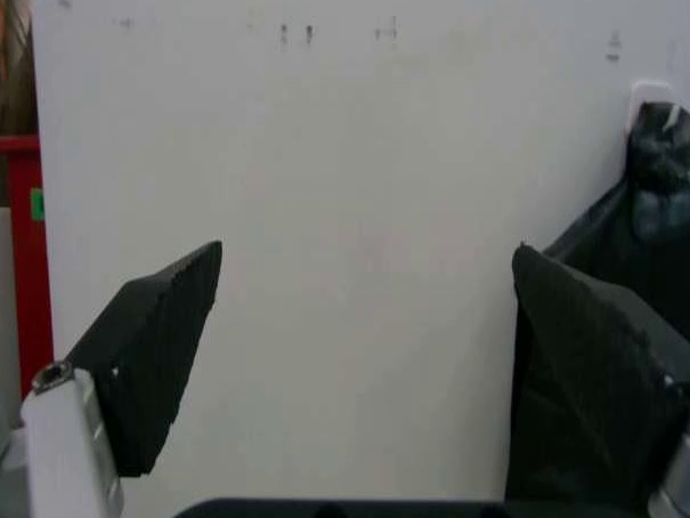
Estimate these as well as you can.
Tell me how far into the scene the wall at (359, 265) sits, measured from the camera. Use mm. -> 468 millimetres
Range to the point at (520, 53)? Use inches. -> 17.7 inches
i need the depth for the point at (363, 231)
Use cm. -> 46.4 centimetres
